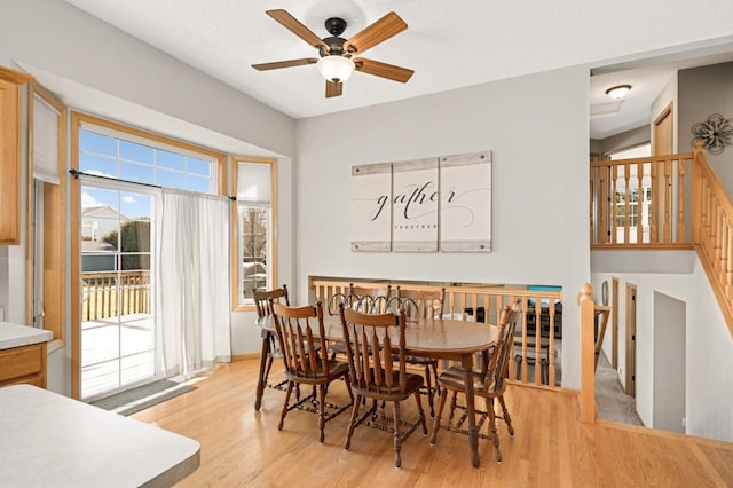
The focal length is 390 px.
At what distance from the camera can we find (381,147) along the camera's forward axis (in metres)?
4.46

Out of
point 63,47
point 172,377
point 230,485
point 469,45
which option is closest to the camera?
point 230,485

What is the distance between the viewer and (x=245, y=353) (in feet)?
15.3

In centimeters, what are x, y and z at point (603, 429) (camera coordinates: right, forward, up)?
(173, 284, -136)

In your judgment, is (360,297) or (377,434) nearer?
(377,434)

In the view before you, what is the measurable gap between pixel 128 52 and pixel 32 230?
1508 millimetres

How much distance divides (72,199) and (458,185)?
11.4 feet

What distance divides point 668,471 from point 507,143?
2.83 metres

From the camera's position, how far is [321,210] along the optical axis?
4.84 meters

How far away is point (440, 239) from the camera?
13.5 ft

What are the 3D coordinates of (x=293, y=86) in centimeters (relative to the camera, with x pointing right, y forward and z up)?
(-75, 398, 162)

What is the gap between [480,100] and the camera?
3.95 meters

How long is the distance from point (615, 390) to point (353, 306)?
215 inches

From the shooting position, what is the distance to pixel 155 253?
3.88m

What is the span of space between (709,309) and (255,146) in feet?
15.4

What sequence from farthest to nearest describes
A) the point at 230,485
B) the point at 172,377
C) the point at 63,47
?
the point at 172,377 → the point at 63,47 → the point at 230,485

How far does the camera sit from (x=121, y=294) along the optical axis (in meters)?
3.66

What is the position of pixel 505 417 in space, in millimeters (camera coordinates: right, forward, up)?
(979, 2730, -1221)

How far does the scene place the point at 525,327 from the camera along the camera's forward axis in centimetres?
351

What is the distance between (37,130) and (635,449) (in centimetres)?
460

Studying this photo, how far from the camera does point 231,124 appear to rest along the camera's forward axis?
4.01 m

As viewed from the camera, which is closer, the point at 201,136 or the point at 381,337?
the point at 381,337
